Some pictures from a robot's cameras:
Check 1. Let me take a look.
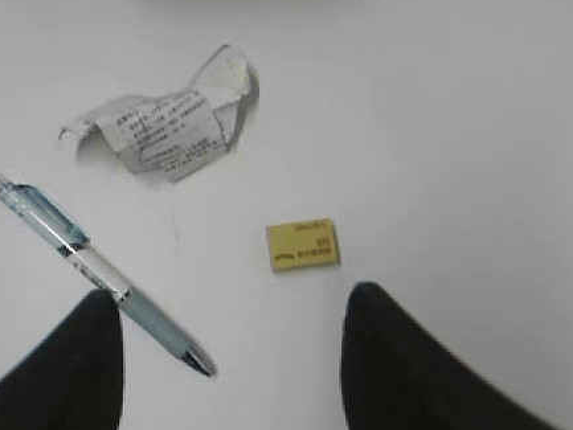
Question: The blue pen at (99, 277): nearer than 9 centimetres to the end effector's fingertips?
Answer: Nope

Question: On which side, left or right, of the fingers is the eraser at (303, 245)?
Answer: Right

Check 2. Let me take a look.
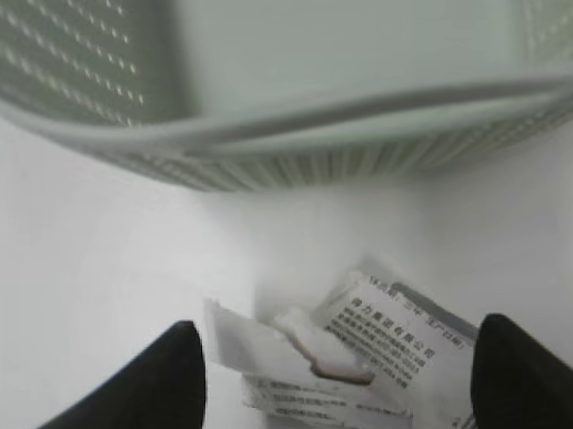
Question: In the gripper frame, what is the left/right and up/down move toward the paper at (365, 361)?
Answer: 0.8 centimetres right, 2.3 centimetres down

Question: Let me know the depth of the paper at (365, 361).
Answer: Approx. 15.8 centimetres

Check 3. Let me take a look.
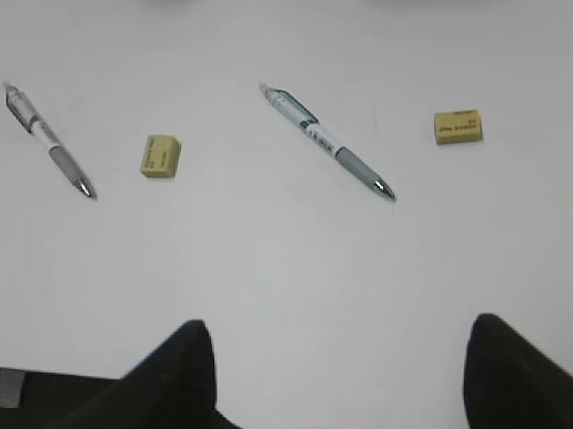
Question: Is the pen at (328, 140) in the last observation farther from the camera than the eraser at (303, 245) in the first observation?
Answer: Yep

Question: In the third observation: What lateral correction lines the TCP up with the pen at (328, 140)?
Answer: 0.4 centimetres left

